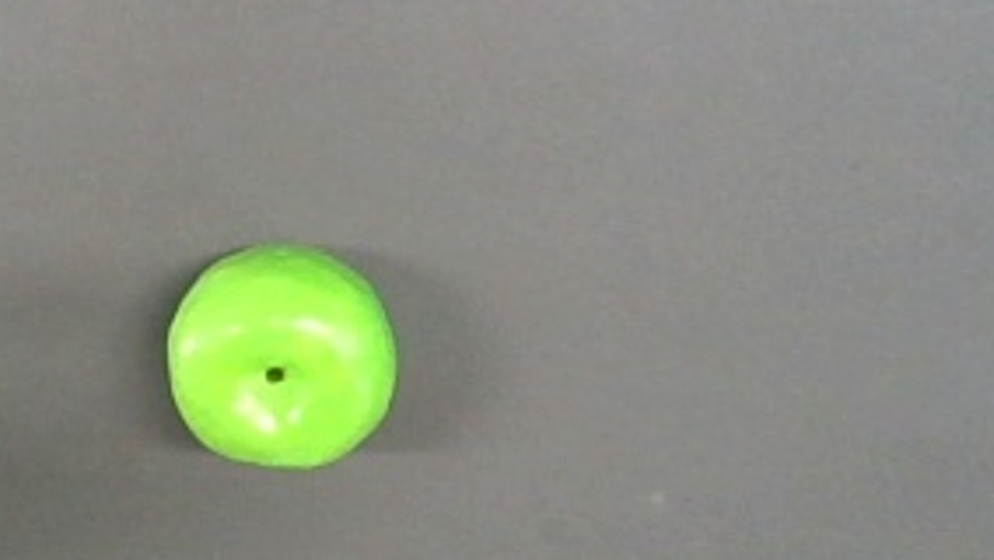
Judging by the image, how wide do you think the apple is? 7.5 cm
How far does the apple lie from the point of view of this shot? 44.7 cm
